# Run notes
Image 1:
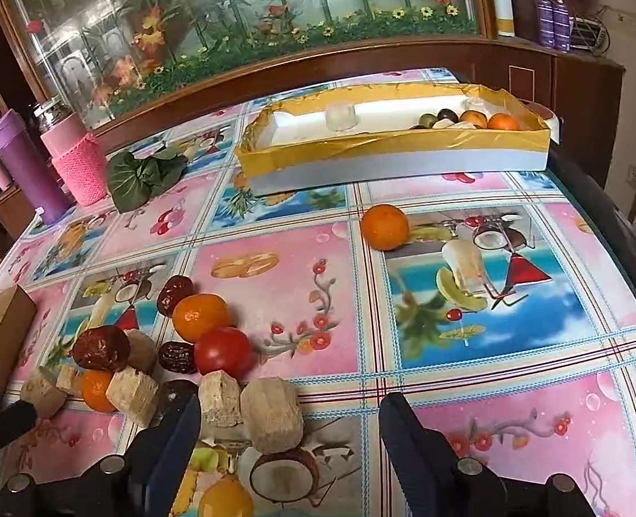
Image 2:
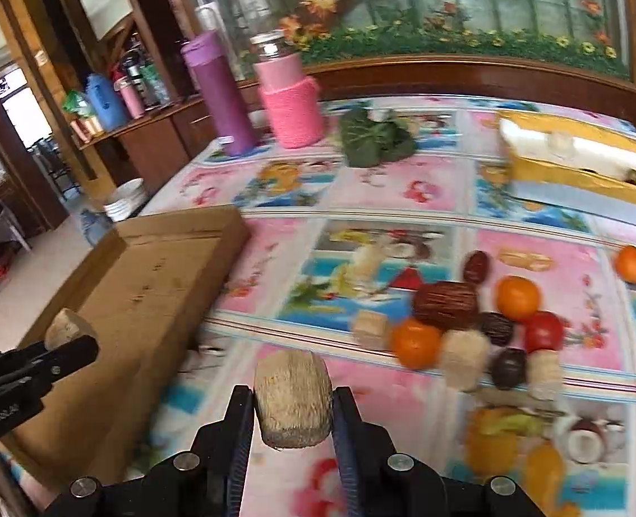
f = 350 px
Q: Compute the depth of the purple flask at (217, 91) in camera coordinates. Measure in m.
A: 0.488
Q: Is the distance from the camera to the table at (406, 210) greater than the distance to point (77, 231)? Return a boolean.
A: false
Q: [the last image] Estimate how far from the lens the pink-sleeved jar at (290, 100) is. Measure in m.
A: 0.460
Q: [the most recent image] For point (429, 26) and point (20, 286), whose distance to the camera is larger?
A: point (20, 286)
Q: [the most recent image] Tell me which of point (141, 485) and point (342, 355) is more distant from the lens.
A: point (342, 355)
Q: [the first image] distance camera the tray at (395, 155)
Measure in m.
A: 0.277
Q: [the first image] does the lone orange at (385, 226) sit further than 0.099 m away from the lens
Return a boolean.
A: true
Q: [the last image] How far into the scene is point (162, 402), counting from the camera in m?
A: 0.220
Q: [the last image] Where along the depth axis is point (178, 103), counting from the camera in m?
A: 1.444
